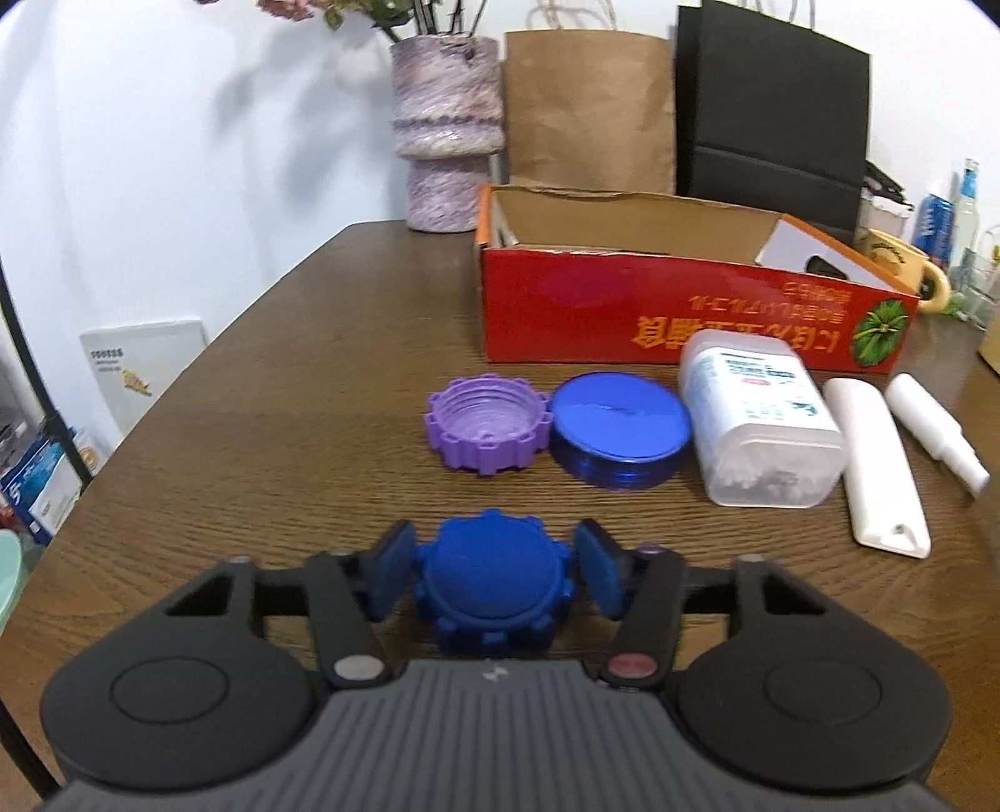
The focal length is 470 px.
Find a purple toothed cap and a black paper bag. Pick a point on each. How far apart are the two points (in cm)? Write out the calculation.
Purple toothed cap: pixel (487, 424), depth ≈ 20.1 cm
Black paper bag: pixel (772, 97), depth ≈ 38.0 cm
Gap across the image ≈ 50.2 cm
Depth gap = 38.0 − 20.1 = 17.9 cm
Distance = √(gap across the image² + depth gap²) = √(50.2² + 17.9²) = 53.3 cm
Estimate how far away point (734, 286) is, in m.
0.238
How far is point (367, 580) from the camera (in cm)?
9.8
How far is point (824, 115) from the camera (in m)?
0.374
